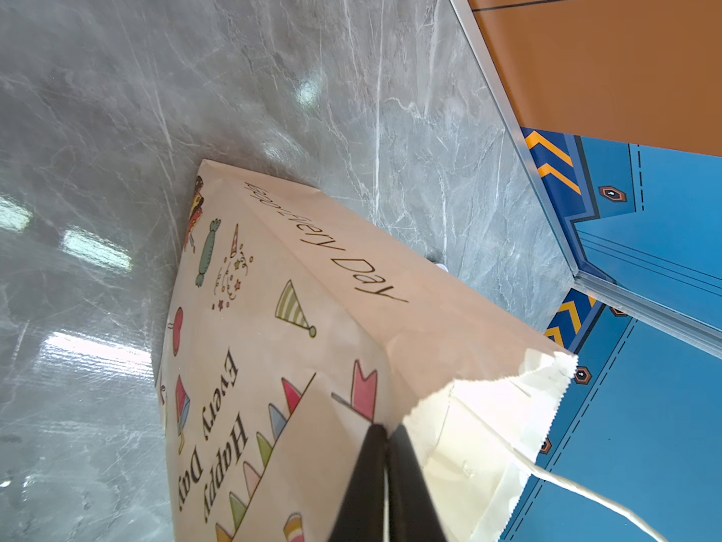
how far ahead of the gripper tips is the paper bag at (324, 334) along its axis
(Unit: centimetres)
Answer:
2.6 centimetres.
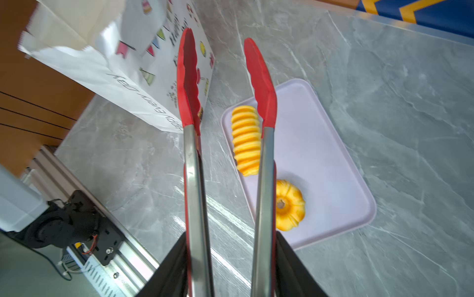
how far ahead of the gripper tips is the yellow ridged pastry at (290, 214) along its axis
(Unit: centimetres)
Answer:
14.8 centimetres.
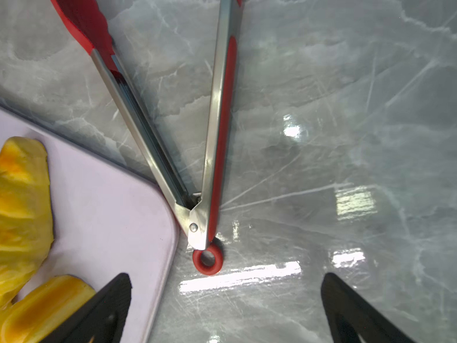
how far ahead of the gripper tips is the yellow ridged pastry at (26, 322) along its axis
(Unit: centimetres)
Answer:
1.9 centimetres.
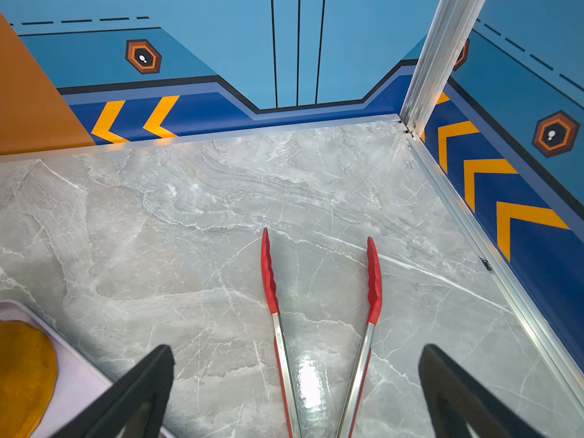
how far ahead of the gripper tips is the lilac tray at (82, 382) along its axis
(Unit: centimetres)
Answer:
7.7 centimetres.
